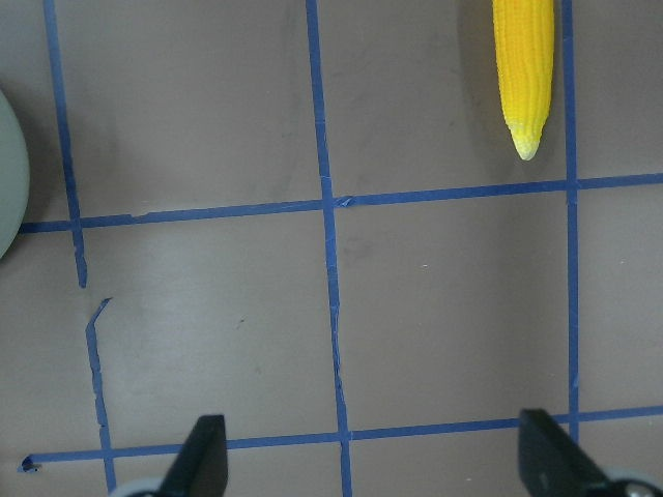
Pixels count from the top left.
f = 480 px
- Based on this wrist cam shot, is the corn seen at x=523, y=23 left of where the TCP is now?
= nope
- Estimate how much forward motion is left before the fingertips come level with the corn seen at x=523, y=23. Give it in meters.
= 0.268
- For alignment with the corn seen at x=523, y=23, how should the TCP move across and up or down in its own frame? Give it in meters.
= right by 0.145 and up by 0.222
